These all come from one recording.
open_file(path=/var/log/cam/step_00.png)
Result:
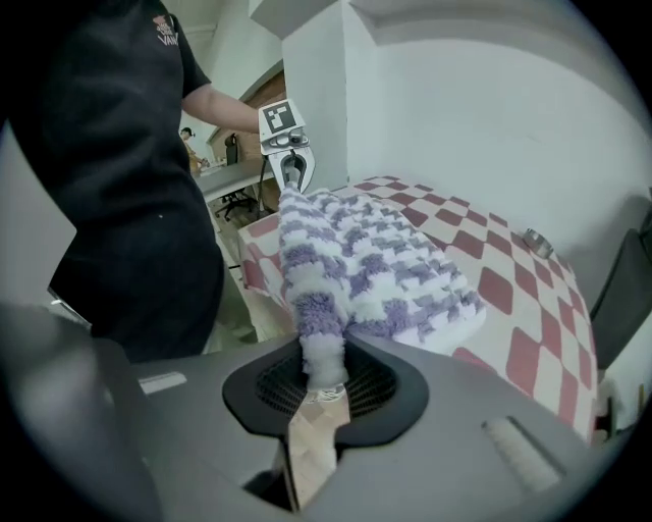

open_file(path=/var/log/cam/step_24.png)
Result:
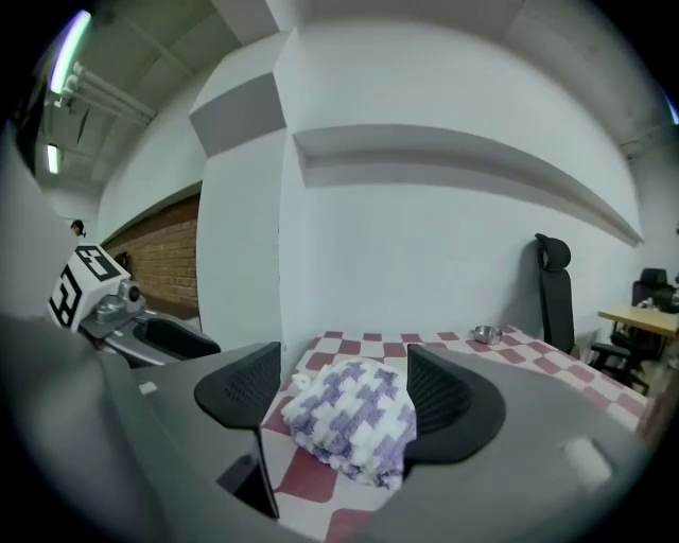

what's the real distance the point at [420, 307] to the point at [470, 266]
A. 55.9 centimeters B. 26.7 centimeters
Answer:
B.
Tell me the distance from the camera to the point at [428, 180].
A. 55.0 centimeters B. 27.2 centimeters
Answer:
A.
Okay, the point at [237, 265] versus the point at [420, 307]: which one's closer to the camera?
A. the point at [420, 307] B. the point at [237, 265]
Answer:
B.
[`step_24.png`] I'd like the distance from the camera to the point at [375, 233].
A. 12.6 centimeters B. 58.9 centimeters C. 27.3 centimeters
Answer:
B.
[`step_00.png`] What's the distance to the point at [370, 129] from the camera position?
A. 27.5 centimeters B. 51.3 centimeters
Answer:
B.
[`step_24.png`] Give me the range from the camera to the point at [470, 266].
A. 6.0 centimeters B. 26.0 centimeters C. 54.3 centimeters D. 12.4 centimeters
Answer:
C.
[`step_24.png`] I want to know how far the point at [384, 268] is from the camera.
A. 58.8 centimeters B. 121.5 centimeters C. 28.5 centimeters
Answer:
A.
